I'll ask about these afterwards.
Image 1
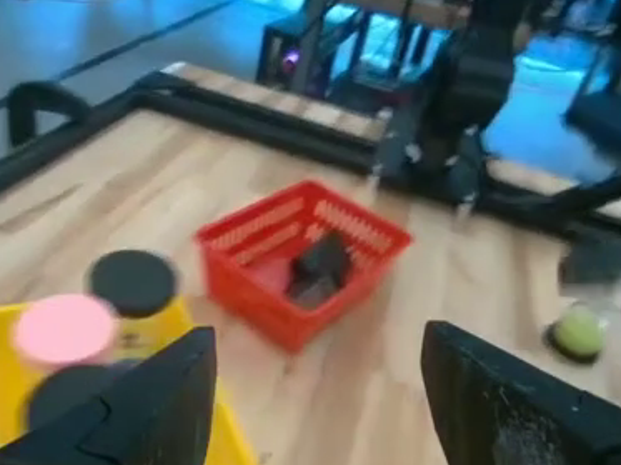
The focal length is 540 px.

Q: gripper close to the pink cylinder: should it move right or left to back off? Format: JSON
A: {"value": "right"}
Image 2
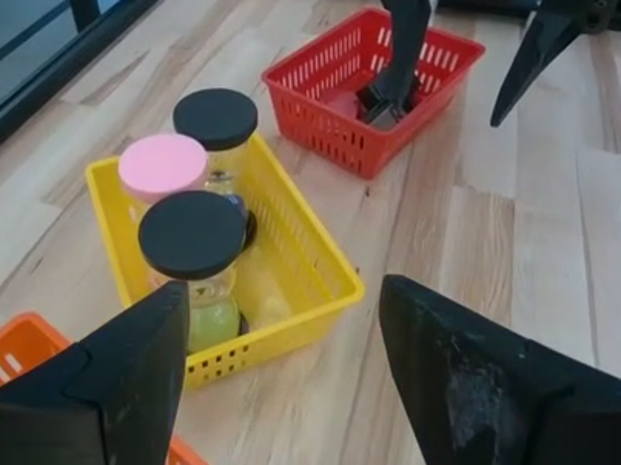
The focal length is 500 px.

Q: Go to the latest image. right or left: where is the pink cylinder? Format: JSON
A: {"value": "left"}
